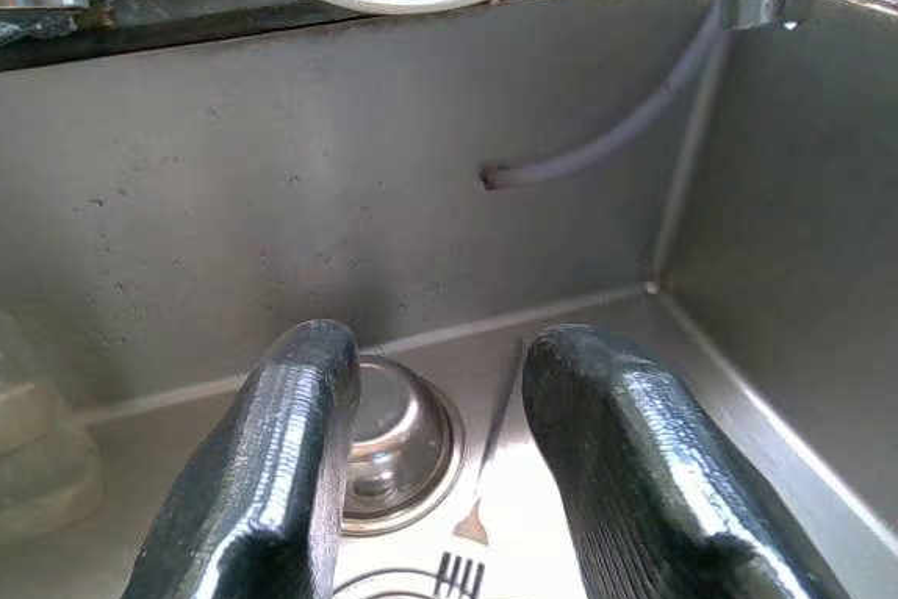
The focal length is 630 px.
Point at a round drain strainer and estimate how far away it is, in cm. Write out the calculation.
Position in the image: (405, 455)
Endpoints: (397, 527), (415, 373)
Apparent span = sqrt((415 - 397)^2 + (527 - 373)^2) = 155 px
Real span: about 9.1 cm
Distance from the camera = focal length * real span / apparent span = 630 * 9.1 / 155 = 37.0 cm
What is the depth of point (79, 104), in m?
0.289
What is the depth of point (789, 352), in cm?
36.2
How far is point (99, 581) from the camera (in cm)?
33.3
